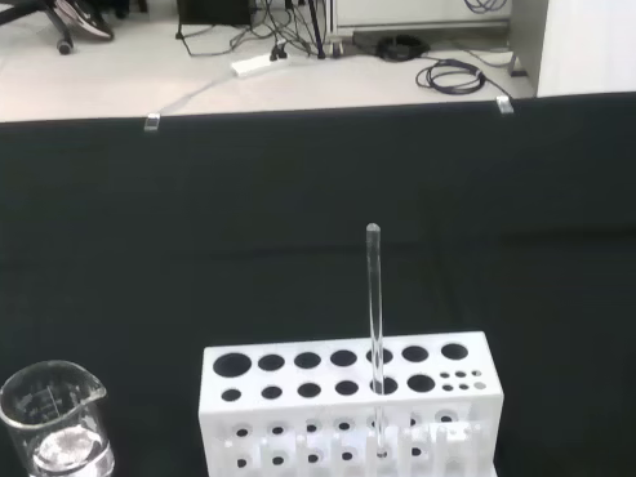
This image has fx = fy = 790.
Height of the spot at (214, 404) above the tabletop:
87 mm
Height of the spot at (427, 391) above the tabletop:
76 mm
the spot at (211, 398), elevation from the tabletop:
88 mm
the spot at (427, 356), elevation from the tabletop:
74 mm
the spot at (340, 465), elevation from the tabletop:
33 mm
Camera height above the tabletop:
523 mm
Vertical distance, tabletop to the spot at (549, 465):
0 mm
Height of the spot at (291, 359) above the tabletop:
87 mm
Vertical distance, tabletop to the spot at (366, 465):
29 mm
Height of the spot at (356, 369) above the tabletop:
87 mm
